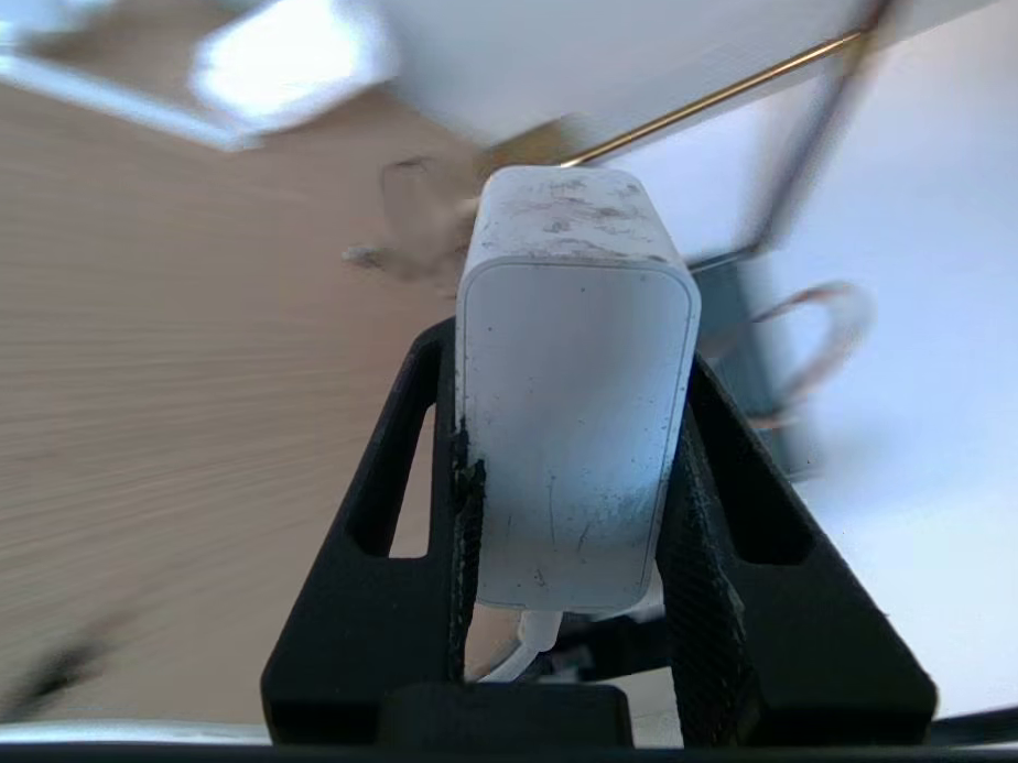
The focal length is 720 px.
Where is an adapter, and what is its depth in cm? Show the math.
Pixel: (574, 400)
Endpoints: (455, 384), (684, 398)
Apparent size = √((684 - 455)² + (398 - 384)²) = 229 px
Actual size ≈ 2.9 cm
Distance from the camera = focal length · actual size / apparent size = 720 · 2.9 / 229 = 9.1 cm
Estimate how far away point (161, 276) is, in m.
0.405
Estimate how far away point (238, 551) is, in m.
0.403
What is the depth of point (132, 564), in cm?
34.8
